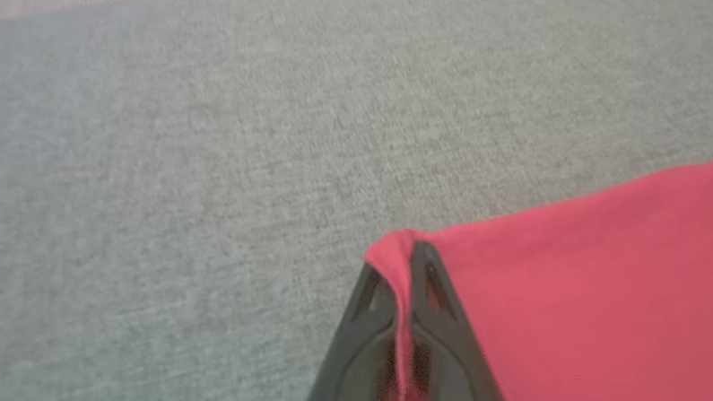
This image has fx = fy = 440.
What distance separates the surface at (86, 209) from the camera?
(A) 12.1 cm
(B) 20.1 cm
(A)
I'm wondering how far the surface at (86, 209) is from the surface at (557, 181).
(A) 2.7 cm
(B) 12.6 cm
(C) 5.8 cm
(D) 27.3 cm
(B)
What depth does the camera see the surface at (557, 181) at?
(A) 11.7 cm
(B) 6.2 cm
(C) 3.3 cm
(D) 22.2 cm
(A)
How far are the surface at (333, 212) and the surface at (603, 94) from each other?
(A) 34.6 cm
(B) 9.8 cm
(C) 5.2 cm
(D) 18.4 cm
(B)
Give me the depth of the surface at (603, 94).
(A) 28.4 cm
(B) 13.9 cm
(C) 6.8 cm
(B)
